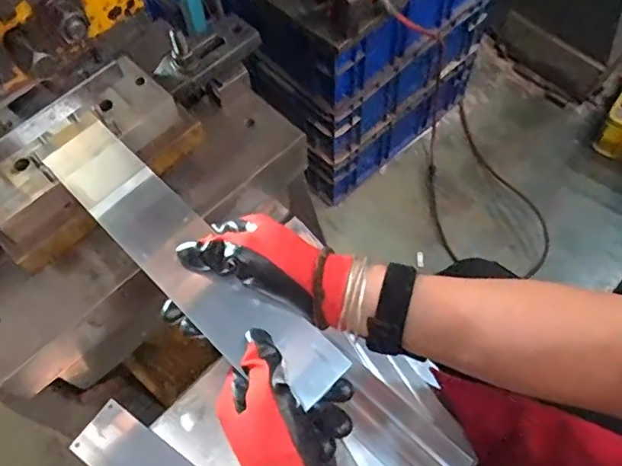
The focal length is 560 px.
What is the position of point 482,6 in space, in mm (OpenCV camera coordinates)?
(349, -461, 1138)

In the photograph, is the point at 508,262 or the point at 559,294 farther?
the point at 508,262

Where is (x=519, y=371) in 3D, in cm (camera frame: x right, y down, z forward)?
(13.8, 9.2, 37.1)

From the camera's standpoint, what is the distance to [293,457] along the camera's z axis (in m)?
0.348

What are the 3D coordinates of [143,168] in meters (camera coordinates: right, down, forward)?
(-0.143, -0.055, 0.479)

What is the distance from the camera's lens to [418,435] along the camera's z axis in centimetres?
54.9

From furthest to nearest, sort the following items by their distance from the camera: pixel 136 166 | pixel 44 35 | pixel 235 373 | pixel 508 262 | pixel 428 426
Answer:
pixel 508 262 > pixel 428 426 > pixel 136 166 > pixel 235 373 > pixel 44 35

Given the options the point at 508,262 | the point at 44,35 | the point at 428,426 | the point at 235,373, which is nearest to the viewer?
the point at 44,35

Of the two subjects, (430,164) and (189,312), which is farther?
(430,164)

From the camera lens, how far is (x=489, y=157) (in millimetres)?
1342

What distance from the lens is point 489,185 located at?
129.8 cm

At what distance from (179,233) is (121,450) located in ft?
0.879

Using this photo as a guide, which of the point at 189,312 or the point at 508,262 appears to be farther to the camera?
the point at 508,262

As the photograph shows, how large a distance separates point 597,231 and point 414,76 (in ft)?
1.775

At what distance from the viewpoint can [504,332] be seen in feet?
1.211

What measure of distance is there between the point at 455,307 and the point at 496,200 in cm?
96.7

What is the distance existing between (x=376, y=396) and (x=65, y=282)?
0.317 m

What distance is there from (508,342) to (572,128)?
1153 millimetres

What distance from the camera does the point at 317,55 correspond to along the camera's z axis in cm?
95.0

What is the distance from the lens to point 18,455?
1.164m

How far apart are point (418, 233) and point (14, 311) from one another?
916 mm

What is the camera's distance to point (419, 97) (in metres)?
1.244

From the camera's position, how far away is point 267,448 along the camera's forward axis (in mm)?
354
